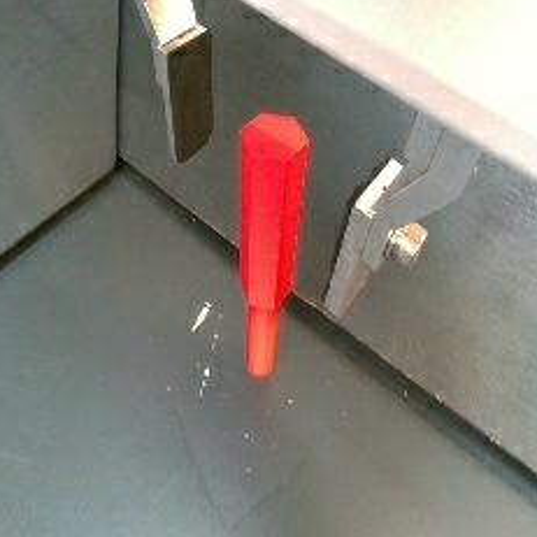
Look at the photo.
Query: Tell me if the red peg @ 268,242 would slide into a 0.033 metres opening without touching the sides. Answer in JSON.
Result: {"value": true}
